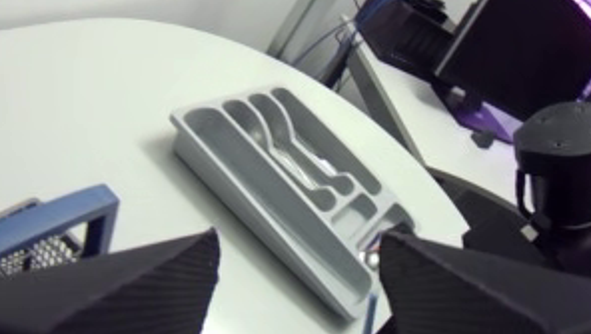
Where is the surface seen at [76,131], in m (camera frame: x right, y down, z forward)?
(-0.287, -0.043, 0.545)

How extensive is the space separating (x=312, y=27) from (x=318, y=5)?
5.3cm

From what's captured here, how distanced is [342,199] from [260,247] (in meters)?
0.15

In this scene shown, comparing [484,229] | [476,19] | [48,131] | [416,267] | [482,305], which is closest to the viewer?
[482,305]

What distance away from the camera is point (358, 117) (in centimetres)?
101.0

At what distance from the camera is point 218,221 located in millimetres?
572

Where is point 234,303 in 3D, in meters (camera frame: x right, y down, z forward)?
(-0.069, 0.155, 0.495)

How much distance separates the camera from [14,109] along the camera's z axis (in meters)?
0.51

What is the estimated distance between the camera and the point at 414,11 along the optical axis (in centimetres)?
129.7

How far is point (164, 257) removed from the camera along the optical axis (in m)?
0.08

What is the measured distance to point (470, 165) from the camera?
1178 millimetres

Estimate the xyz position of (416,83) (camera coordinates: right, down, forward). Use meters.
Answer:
(0.401, -0.275, 1.447)

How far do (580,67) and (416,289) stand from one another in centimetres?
161.2

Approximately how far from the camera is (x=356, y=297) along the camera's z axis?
0.59 m

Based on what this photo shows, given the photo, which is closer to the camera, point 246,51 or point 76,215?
point 76,215

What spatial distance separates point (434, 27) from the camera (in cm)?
135.0

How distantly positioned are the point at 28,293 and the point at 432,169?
3.450 feet

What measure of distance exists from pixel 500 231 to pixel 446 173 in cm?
89.1

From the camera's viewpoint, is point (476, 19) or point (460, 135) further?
point (460, 135)

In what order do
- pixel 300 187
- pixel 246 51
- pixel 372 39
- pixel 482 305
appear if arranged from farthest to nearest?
pixel 372 39 → pixel 246 51 → pixel 300 187 → pixel 482 305

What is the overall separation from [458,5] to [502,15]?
0.98m

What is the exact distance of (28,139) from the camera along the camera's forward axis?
19.31 inches

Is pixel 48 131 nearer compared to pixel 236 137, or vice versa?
pixel 48 131
